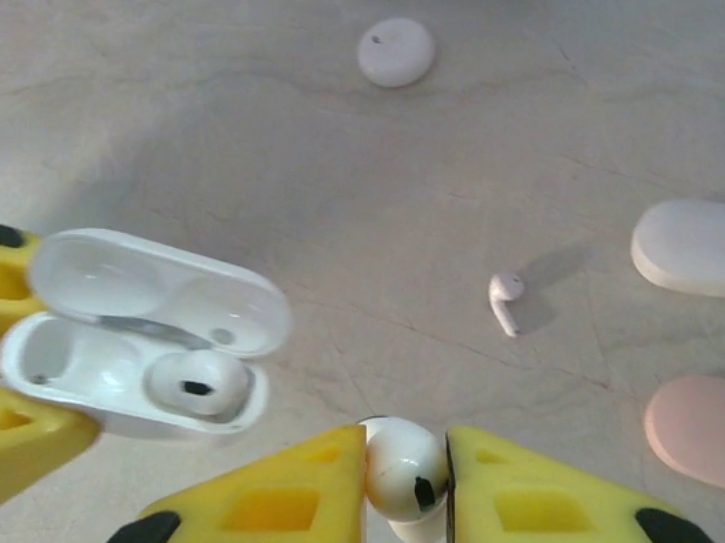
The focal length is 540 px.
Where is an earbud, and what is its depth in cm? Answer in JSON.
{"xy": [505, 290], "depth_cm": 26.6}
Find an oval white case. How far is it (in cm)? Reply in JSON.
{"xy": [703, 248], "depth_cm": 24.0}
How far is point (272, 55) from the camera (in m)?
0.385
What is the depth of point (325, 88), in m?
0.361
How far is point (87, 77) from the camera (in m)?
0.418
